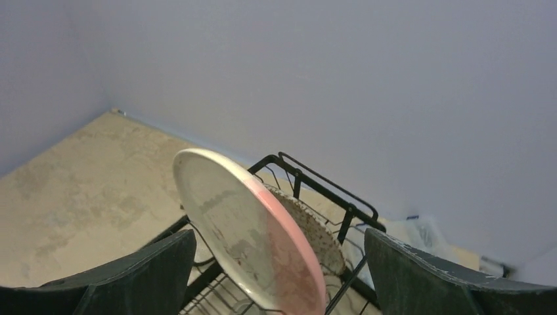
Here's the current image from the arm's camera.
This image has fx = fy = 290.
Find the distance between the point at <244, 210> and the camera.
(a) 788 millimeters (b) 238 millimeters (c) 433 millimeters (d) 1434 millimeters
b
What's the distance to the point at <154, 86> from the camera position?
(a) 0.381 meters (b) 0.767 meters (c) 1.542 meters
b
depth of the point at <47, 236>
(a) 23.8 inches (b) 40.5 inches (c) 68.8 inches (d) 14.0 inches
a
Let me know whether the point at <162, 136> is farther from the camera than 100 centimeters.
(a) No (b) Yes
a
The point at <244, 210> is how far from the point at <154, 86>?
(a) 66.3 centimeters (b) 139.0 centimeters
a
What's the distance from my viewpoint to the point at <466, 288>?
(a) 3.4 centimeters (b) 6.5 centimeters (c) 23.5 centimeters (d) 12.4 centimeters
b
